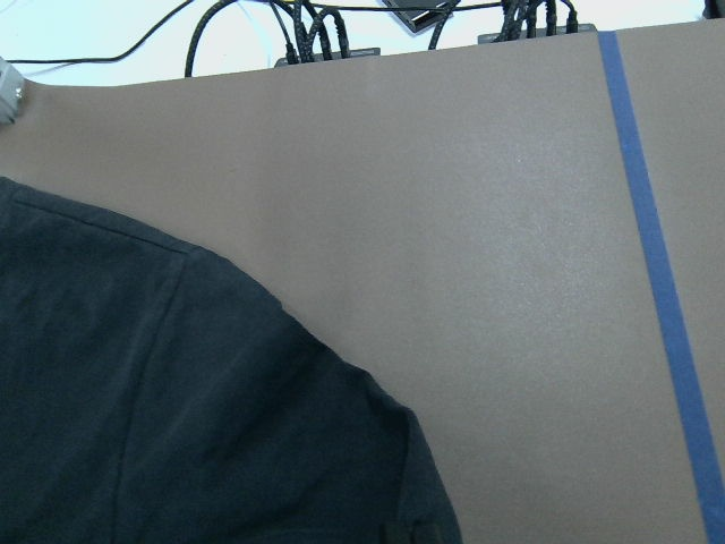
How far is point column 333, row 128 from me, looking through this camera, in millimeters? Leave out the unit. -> 305
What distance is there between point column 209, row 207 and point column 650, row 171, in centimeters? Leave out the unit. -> 23.2
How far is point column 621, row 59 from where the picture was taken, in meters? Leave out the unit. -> 0.291
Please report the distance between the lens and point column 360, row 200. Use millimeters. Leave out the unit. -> 279
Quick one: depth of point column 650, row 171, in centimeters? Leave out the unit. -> 25.7
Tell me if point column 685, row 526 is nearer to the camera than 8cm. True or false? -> False
